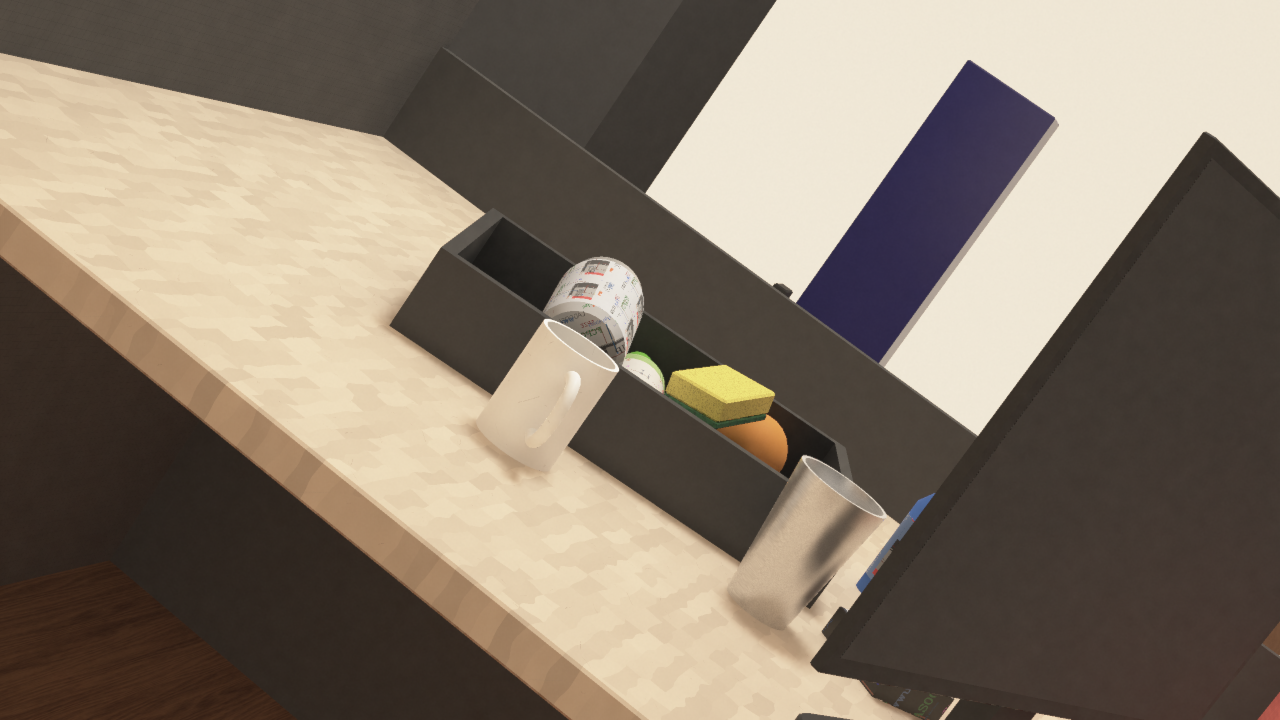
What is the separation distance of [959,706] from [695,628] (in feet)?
0.594

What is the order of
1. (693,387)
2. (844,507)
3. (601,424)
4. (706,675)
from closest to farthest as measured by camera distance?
(706,675), (844,507), (601,424), (693,387)

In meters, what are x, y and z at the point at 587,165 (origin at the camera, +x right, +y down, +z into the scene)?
(-0.059, -0.219, 2.101)

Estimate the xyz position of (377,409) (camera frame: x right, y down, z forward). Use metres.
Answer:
(-0.176, 0.033, 1.249)

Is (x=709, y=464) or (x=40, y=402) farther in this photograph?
(x=40, y=402)

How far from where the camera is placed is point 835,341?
2028mm

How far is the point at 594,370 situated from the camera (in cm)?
133.1

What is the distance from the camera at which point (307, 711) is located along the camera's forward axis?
2214mm

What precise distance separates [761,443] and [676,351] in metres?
0.139

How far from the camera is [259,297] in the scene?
1.309m

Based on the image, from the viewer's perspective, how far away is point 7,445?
1878 millimetres

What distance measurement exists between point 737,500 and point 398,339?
29.3 centimetres

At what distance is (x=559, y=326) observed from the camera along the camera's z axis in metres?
1.377

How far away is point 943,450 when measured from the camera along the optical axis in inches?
78.71

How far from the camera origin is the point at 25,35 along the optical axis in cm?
147.4

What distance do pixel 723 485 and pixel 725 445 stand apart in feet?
0.106

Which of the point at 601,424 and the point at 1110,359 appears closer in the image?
the point at 1110,359
